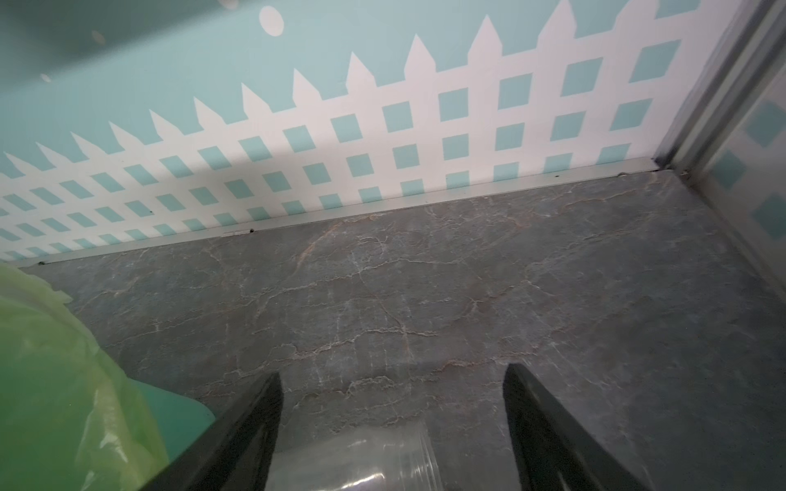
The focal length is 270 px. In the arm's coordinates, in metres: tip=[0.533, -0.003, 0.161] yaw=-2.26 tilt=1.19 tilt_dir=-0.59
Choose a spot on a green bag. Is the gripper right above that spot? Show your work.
Green bag: at (80, 437)
Spot straight below the gripper: (435, 447)
Gap right in the image ~ -0.152 m
Gap up in the image ~ -0.007 m, ignoring height (the point only appears above the landing spot because of the viewpoint)
Image right, in the arm's axes = (cos(yaw), sin(yaw)) = (cos(-2.26), sin(-2.26)) = (-0.636, -0.772)
Image up, in the arm's axes = (-sin(yaw), cos(yaw)) = (0.772, -0.636)
Move = gap right * image right + gap up * image up = -0.152 * (-0.636, -0.772) + (-0.007) * (0.772, -0.636) = (0.091, 0.122) m
Target = tip + move = (0.533, -0.003) + (0.091, 0.122) = (0.624, 0.119) m
Length of the move = sqrt(0.091**2 + 0.122**2) = 0.152 m
Lined up (within 0.02 m)? 0.152 >= 0.02, so no
